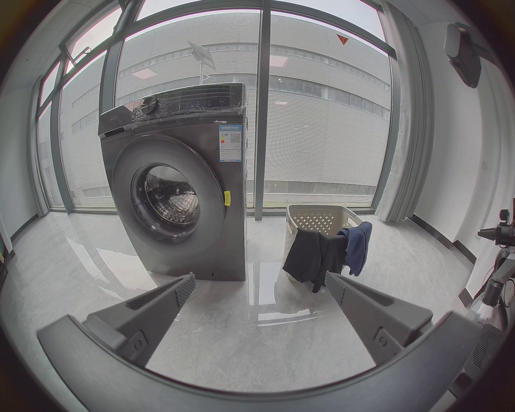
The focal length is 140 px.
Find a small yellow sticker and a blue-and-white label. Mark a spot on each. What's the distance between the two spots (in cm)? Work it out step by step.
Small yellow sticker: pixel (226, 197), depth ~ 46.1 cm
Blue-and-white label: pixel (231, 142), depth ~ 38.4 cm
Difference in the image plane ~ 16.0 cm
Depth difference = 46.1 - 38.4 = 7.7 cm
Total distance = sqrt(difference in the image plane**2 + depth difference**2) = sqrt(16.0**2 + 7.7**2) = 17.8 cm
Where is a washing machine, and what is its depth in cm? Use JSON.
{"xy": [176, 183], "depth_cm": 47.6}
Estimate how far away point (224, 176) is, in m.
0.429
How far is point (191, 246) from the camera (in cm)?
53.1
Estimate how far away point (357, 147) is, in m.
1.170
